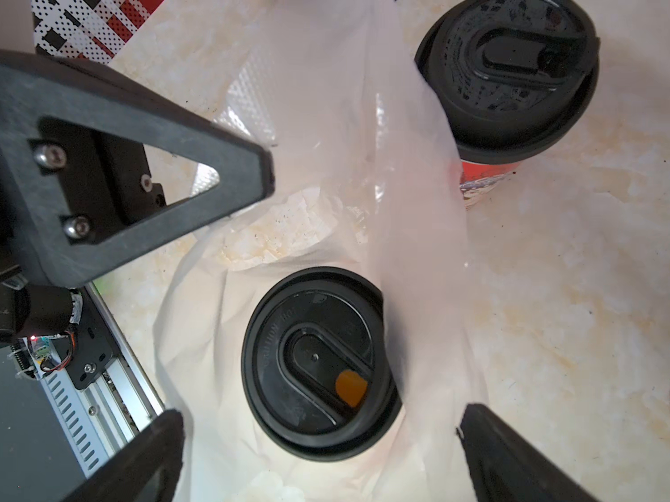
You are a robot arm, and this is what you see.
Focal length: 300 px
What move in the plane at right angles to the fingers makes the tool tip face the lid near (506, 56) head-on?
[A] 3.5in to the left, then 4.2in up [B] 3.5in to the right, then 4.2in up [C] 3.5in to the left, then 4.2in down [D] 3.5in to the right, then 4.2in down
B
